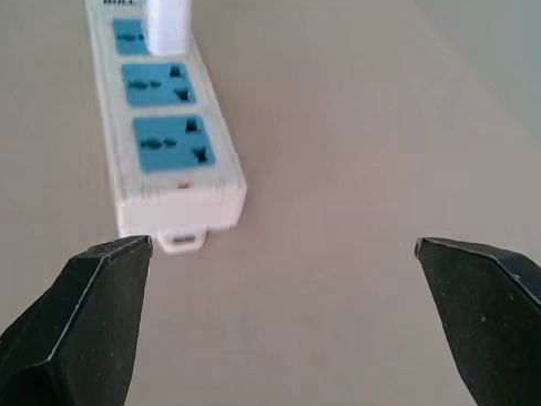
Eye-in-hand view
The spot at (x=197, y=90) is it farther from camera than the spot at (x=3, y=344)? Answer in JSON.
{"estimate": true}
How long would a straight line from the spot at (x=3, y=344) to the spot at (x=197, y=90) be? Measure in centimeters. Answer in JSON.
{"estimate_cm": 17.9}
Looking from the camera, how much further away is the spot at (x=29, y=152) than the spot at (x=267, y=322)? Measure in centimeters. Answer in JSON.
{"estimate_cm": 3.7}
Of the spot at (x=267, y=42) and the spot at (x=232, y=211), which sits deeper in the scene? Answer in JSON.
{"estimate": "spot at (x=267, y=42)"}
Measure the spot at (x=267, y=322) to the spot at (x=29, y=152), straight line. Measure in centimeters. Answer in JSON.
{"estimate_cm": 15.3}
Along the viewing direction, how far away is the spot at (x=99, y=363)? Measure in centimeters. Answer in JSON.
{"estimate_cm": 6.9}
